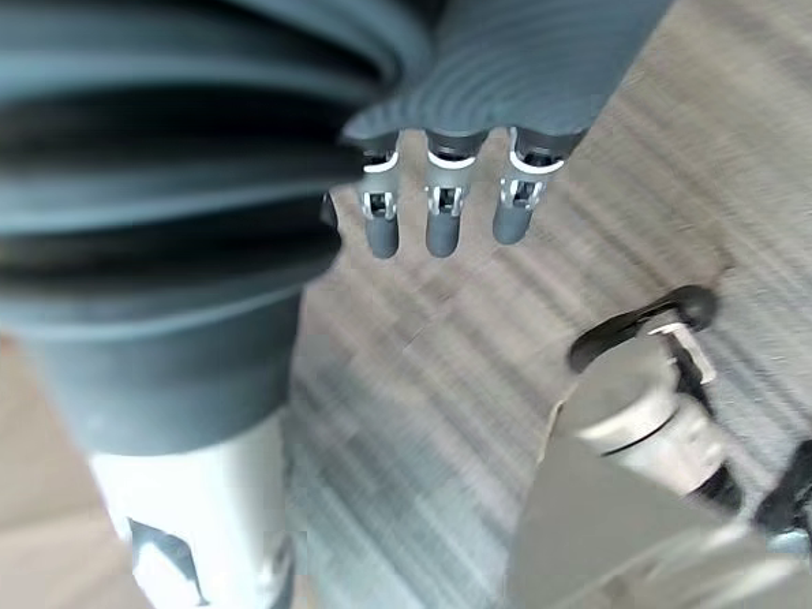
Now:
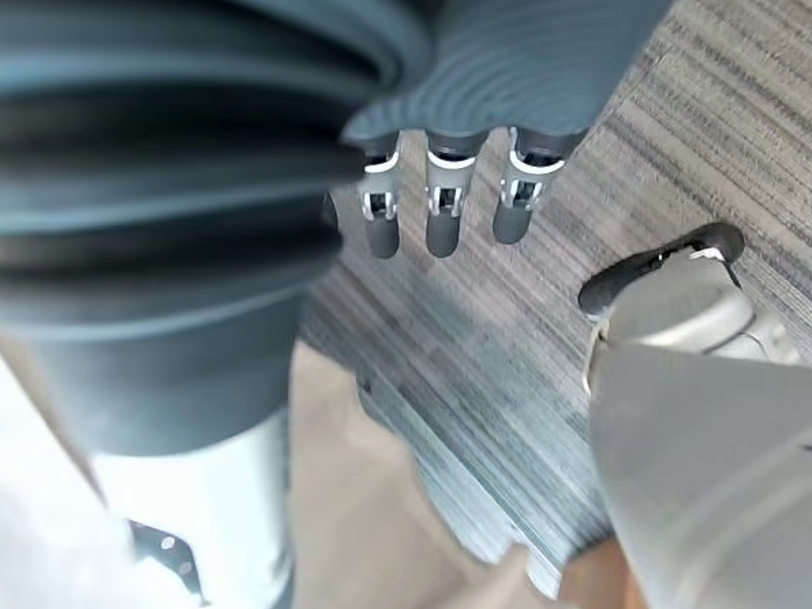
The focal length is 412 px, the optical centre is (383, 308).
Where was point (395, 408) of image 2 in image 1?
[316, 491]
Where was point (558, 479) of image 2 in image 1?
[466, 569]
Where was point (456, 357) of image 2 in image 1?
[376, 443]
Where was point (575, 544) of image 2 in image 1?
out of view
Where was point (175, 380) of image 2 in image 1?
on the gripper
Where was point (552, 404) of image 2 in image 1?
[460, 495]
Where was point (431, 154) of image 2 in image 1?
on the gripper
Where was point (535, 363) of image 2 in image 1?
[446, 454]
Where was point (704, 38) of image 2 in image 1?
[576, 192]
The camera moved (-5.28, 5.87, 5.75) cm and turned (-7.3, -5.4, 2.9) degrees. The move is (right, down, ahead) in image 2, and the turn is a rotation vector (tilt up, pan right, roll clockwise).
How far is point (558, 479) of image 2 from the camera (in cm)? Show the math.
In image 1: (466, 569)
Lens distortion: small
Corrected for the turn = (466, 569) rotated by (7.3, 5.4, -2.9) degrees = (512, 501)
Parallax in x = 512 - 558 = -46 px
Pixels from centre = 512 - 383 = 129 px
Depth = (focal length * move right - pixels from centre * move ahead) / parallax = (412 * (-5.28) - 129 * 5.75) / (-46) = (-2175.36 - 741.75) / (-46) = -2917.11 / (-46) = 63.4 cm
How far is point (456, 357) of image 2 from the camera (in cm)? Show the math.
In image 1: (376, 443)
Lens distortion: small
Corrected for the turn = (376, 443) rotated by (7.3, 5.4, -2.9) degrees = (420, 386)
Parallax in x = 420 - 456 = -36 px
Pixels from centre = 420 - 383 = 37 px
Depth = (focal length * move right - pixels from centre * move ahead) / parallax = (412 * (-5.28) - 37 * 5.75) / (-36) = (-2175.36 - 212.75) / (-36) = -2388.11 / (-36) = 66.3 cm
